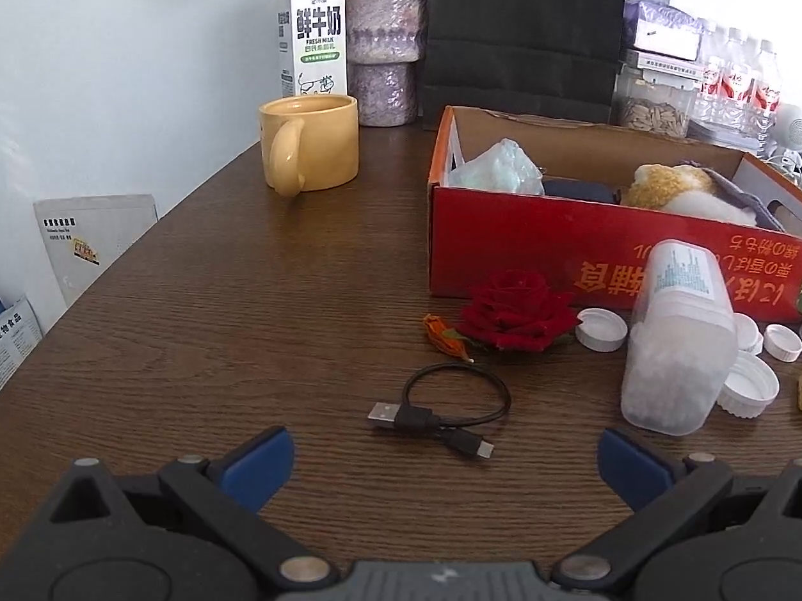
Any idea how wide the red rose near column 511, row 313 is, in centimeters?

About 5.4 centimeters

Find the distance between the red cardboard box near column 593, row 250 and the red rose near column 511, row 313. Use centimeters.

About 6.6 centimeters

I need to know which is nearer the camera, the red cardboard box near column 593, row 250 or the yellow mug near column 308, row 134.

The red cardboard box

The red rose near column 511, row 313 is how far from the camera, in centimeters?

About 23.2 centimeters

